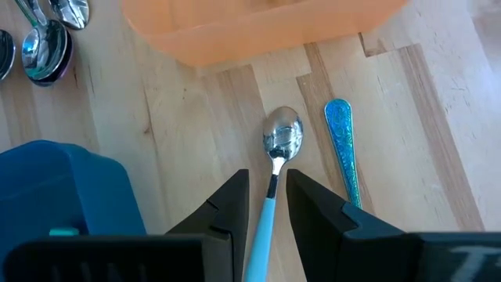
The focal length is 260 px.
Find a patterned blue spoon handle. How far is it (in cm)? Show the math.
Position in the image: (338, 108)
Endpoints: (336, 99), (346, 188)
Size in pixels = √((346 - 336)² + (188 - 99)²) = 90 px
Actual size ≈ 6.7 cm
Depth = focal length · actual size / size in pixels = 260 · 6.7 / 90 = 19.4 cm
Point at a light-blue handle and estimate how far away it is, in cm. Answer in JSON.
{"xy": [261, 241], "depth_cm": 18.3}
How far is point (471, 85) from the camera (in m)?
0.193
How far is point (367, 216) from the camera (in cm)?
6.7
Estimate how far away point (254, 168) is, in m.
0.194
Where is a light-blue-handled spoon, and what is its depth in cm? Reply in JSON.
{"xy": [282, 130], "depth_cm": 19.2}
